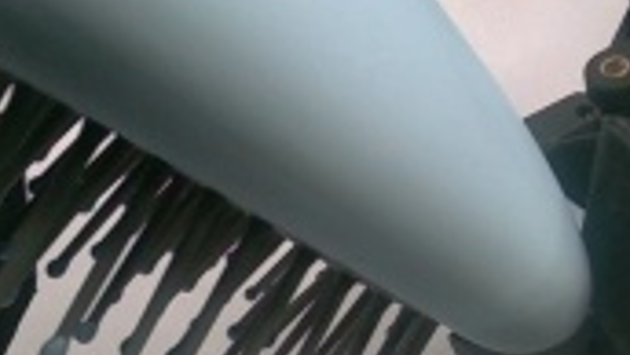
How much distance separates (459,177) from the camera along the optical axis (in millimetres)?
87

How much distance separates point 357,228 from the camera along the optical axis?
3.29 inches

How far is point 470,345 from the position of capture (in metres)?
0.123

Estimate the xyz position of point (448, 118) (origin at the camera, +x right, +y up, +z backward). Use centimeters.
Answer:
(1.4, 0.6, -8.4)

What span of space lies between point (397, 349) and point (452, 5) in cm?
28.1

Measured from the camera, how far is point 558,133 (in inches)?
5.47

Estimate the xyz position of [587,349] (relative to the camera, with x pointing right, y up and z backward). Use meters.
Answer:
(0.041, -0.026, -0.122)

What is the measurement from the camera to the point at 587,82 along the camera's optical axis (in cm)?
14.2

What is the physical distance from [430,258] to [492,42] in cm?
28.7

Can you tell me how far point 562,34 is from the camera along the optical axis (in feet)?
1.253

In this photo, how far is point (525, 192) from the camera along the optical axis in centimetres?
9.6

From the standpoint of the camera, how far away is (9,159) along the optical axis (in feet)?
0.251

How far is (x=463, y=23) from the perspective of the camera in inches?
14.47

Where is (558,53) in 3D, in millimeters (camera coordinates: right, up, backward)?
(109, 56, -369)
